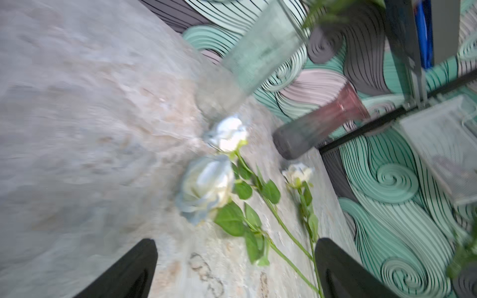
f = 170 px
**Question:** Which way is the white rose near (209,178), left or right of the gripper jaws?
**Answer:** Left

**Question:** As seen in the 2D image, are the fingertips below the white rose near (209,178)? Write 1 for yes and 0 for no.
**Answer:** 1

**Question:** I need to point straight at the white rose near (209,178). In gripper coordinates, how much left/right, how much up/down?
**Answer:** 1.2 in to the left and 1.0 in down

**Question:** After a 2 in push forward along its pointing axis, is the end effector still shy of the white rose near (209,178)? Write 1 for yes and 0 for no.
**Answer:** 1

